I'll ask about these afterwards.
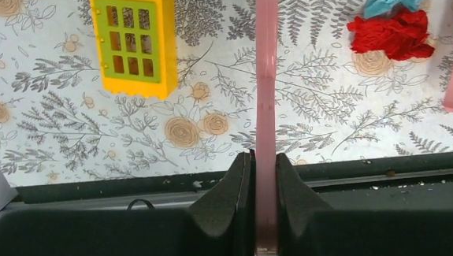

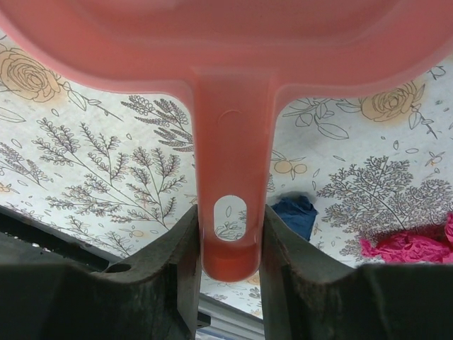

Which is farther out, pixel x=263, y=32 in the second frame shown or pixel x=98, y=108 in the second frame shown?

Pixel x=98, y=108 in the second frame shown

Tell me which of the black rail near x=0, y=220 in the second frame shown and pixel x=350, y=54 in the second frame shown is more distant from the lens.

The black rail near x=0, y=220 in the second frame shown

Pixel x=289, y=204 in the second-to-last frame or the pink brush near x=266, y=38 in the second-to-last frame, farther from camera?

The pink brush near x=266, y=38 in the second-to-last frame

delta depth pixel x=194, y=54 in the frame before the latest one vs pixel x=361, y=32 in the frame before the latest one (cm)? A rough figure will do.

Approx. 6 cm

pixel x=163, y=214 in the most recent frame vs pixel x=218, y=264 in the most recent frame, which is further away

Pixel x=163, y=214 in the most recent frame

